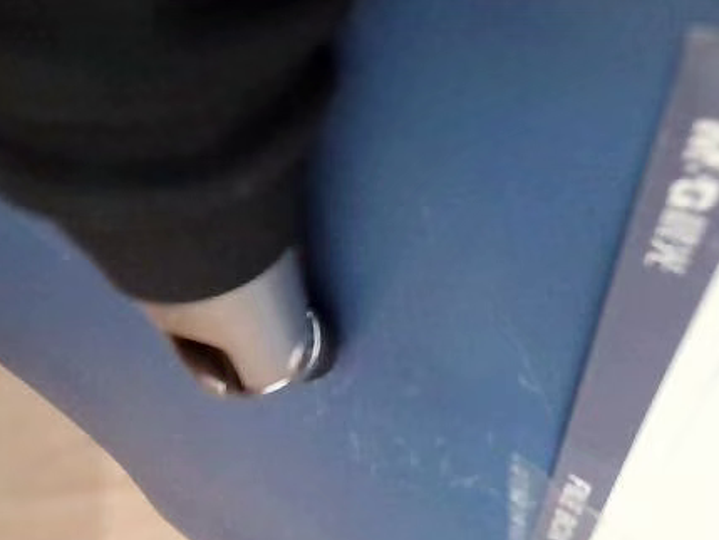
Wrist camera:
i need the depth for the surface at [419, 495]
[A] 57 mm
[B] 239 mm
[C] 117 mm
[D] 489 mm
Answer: C
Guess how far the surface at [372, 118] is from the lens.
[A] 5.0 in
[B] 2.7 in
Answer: B
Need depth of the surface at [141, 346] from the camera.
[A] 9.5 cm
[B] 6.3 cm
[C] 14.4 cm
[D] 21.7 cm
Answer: C
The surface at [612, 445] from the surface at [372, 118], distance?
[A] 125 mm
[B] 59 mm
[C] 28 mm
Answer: B
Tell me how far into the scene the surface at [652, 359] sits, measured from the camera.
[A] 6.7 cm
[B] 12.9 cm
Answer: A
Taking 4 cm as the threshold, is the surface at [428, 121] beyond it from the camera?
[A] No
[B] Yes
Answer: B
